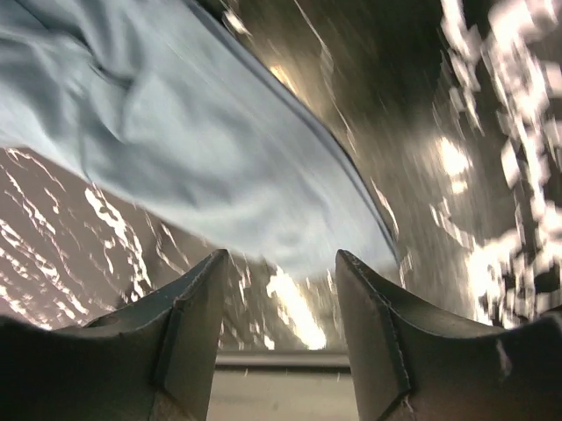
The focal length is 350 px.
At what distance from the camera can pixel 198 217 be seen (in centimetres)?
22.0

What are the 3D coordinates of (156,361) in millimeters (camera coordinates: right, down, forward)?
(-26, 30, 70)

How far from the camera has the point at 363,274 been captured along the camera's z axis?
11.4 cm

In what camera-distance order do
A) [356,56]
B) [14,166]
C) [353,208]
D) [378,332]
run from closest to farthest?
1. [378,332]
2. [356,56]
3. [353,208]
4. [14,166]

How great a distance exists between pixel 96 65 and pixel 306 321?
24.1 cm

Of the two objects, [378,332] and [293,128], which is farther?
[293,128]

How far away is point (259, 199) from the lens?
22.4cm

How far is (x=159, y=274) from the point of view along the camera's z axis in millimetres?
326

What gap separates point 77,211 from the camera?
31.2 centimetres

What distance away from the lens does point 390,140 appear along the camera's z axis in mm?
188

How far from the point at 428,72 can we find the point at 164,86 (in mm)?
140

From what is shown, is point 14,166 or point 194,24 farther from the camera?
point 14,166

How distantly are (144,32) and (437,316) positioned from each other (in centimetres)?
19.4

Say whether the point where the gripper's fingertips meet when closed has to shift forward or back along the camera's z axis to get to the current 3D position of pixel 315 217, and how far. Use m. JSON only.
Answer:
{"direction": "forward", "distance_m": 0.083}

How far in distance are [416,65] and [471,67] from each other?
24 millimetres

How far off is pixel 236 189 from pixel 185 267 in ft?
0.410

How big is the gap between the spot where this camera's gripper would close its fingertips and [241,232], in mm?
92

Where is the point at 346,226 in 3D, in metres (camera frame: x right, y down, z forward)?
(0.041, 0.008, 0.228)

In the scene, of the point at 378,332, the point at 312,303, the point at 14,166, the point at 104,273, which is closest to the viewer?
the point at 378,332

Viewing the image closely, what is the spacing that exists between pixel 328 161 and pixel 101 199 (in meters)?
0.203

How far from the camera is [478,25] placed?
0.149 metres

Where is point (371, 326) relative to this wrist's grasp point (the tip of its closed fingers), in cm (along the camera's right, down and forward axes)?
(2.5, 1.1, -5.6)

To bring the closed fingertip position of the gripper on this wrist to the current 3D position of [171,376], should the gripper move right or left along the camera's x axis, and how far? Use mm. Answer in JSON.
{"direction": "left", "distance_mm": 24}

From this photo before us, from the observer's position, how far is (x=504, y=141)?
0.560ft

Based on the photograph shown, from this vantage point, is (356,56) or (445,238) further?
(445,238)

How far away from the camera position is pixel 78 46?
0.610ft

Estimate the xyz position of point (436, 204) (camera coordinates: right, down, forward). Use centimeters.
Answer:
(8.9, -0.6, 20.0)
